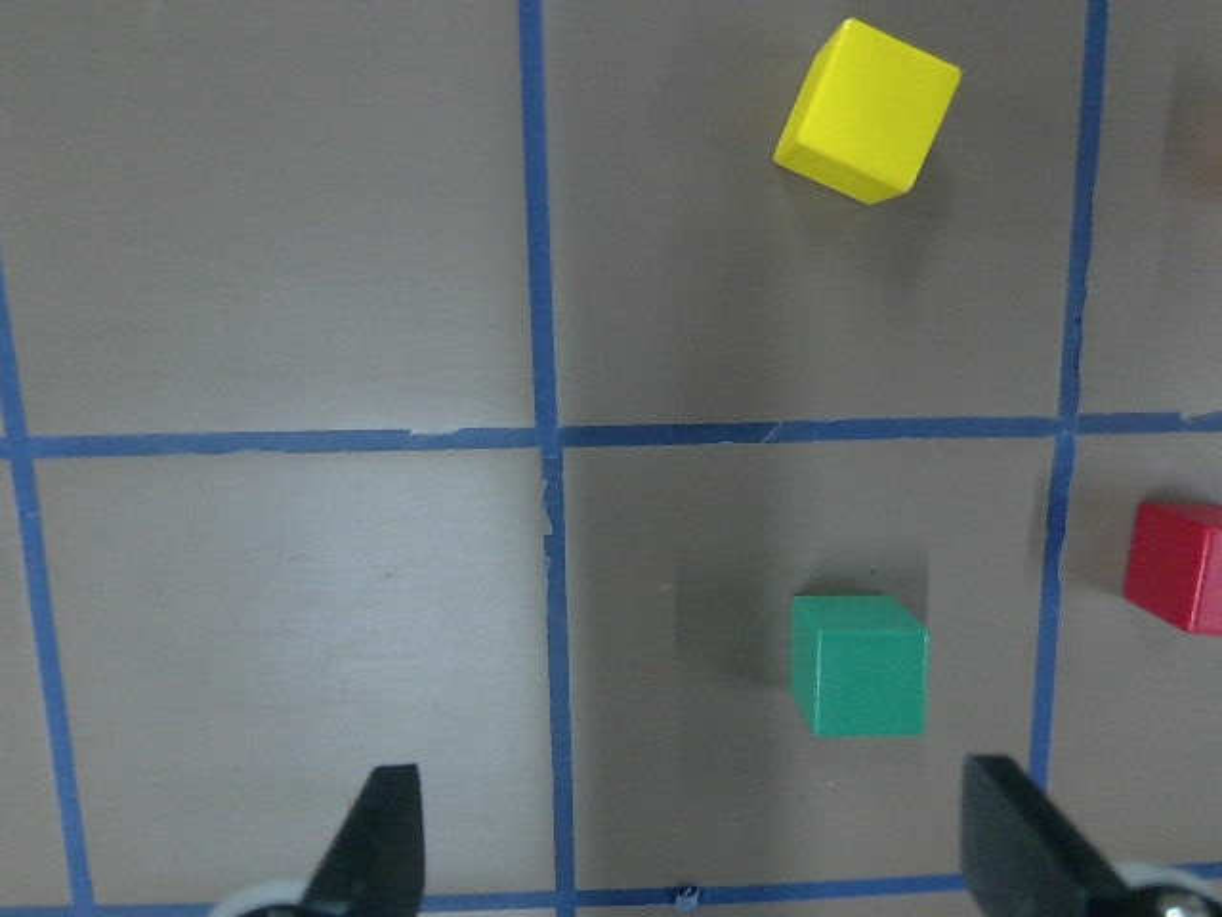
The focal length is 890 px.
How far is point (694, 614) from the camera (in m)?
0.424
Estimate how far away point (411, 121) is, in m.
0.379
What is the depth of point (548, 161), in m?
0.384
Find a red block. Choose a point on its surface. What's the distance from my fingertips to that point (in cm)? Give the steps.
Where the fingertips would meet: at (684, 779), depth ≈ 16.0 cm
Red block: at (1173, 581), depth ≈ 39.6 cm
Ahead = object depth - fingertip depth = 39.6 - 16.0 = 23.6 cm
Right of the fingertips ≈ 23.7 cm
Down from the fingertips ≈ -0.4 cm
Distance = sqrt(ahead^2 + right^2 + down^2) = sqrt(23.6^2 + 23.7^2 + (-0.4)^2) = 33.4 cm
